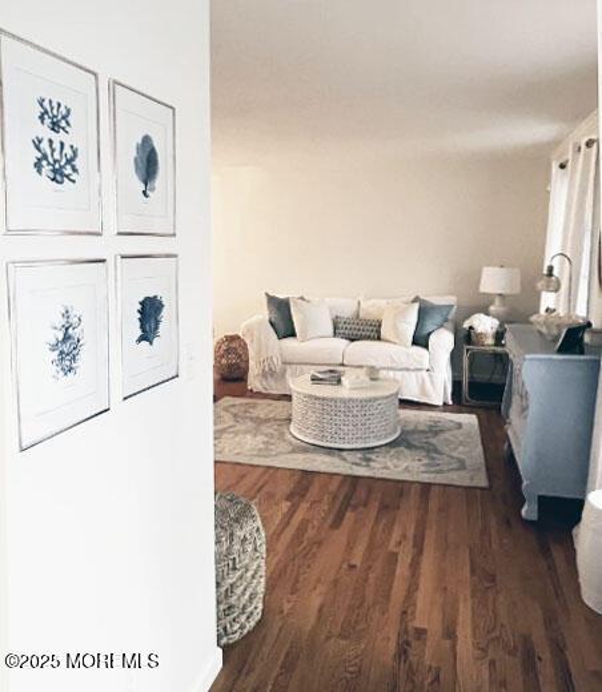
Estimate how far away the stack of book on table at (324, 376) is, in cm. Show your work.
Opposite edges: (310, 375), (342, 377)
Physical span: about 24.3 cm
Span in the image = sqrt((342 - 310)^2 + (377 - 375)^2) = 32 px
Focal length: about 640 px
Depth = focal length * physical span / span in the image = 640 * 24.3 / 32 = 486.0 cm
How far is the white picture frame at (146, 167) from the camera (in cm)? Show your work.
Opposite edges: (142, 92), (142, 235)
Physical span: about 35.1 cm
Span in the image = 235 - 92 = 143 px
Depth = focal length * physical span / span in the image = 640 * 35.1 / 143 = 157.1 cm
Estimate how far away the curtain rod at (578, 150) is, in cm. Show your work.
Opposite edges: (556, 166), (596, 138)
Physical span: about 30.4 cm
Span in the image = sqrt((596 - 556)^2 + (166 - 138)^2) = 49 px
Depth = focal length * physical span / span in the image = 640 * 30.4 / 49 = 397.1 cm
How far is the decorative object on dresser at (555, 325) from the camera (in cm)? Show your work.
Opposite edges: (529, 320), (587, 320)
Physical span: about 34.2 cm
Span in the image = 587 - 529 = 58 px
Depth = focal length * physical span / span in the image = 640 * 34.2 / 58 = 377.4 cm
